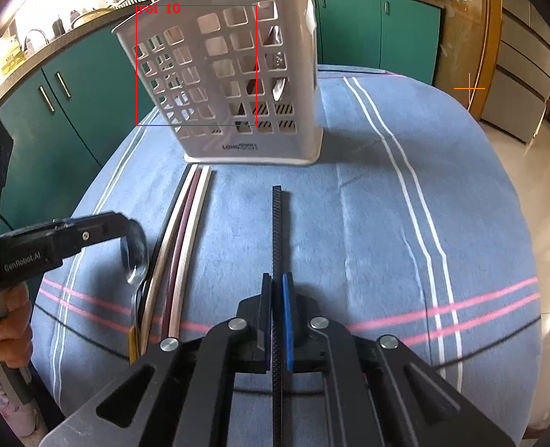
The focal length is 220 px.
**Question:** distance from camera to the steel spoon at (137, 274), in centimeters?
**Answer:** 14.3

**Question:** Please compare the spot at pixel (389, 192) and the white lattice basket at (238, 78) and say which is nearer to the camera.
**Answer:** white lattice basket at (238, 78)

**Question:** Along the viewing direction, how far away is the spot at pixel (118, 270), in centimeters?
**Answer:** 14.8

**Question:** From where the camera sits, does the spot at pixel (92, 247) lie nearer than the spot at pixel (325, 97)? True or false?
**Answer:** True

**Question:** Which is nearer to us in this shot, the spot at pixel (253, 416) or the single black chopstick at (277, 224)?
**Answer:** spot at pixel (253, 416)

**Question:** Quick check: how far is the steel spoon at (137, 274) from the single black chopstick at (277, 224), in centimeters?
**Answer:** 11.2

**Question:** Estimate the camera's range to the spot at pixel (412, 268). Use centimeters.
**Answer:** 11.9

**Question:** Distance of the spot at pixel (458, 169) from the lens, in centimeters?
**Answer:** 15.6

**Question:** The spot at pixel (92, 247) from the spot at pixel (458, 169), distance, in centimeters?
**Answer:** 36.1

